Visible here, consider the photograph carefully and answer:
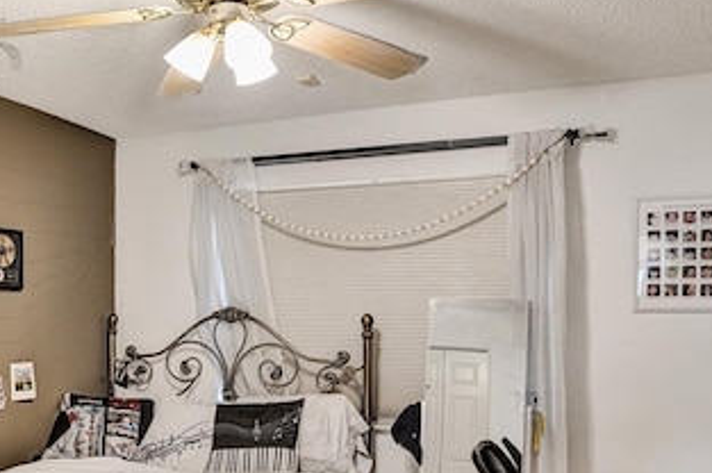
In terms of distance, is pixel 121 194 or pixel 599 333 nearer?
pixel 599 333

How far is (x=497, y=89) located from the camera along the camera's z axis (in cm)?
371

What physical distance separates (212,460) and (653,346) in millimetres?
1953

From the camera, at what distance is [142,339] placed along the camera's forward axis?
13.7 feet

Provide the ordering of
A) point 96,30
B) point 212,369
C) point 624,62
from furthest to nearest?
point 212,369 → point 624,62 → point 96,30

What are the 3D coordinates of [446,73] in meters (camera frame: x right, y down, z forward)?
(0.36, -0.67, 3.45)

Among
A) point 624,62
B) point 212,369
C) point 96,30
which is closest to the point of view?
point 96,30

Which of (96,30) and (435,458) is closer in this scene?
(96,30)

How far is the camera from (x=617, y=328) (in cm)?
356

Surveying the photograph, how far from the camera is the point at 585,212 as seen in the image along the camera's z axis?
3.64 m

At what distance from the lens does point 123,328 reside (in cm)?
423

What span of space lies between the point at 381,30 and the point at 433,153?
1.07 metres

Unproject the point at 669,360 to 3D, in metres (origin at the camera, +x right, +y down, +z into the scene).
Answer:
(1.30, 0.54, 3.48)

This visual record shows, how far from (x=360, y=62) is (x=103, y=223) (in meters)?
2.27

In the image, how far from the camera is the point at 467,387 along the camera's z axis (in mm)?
3517

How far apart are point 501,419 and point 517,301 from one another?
0.52 m

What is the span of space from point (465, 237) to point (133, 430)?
6.01 ft

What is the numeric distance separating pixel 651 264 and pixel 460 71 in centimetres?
115

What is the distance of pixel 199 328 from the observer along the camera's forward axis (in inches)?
160

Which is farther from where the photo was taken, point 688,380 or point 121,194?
point 121,194

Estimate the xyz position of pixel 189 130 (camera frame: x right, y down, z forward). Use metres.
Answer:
(-0.91, -0.57, 4.25)

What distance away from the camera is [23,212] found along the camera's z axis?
3640mm

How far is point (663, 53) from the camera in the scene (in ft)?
10.8
